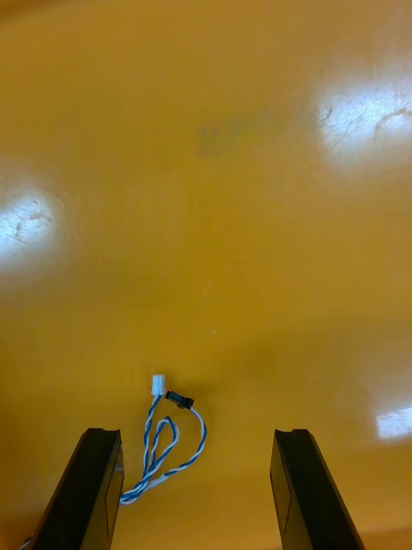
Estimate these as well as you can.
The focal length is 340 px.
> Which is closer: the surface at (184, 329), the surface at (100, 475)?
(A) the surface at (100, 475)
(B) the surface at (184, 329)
A
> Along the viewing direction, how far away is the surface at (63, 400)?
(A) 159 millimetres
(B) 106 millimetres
A
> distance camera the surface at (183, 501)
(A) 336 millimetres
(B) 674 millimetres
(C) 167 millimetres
C
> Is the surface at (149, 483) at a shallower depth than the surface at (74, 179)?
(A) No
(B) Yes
A
